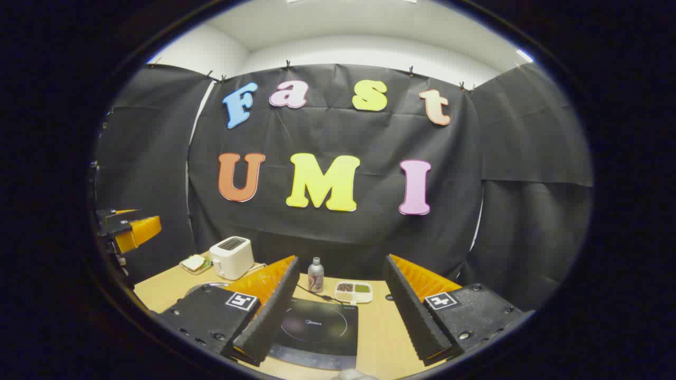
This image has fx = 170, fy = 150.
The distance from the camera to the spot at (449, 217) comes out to 77.2 centimeters.
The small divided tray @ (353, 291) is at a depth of 61.5 centimeters.
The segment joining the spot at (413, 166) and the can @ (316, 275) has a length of 71.8 centimeters.
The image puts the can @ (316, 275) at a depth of 59.0 centimeters.
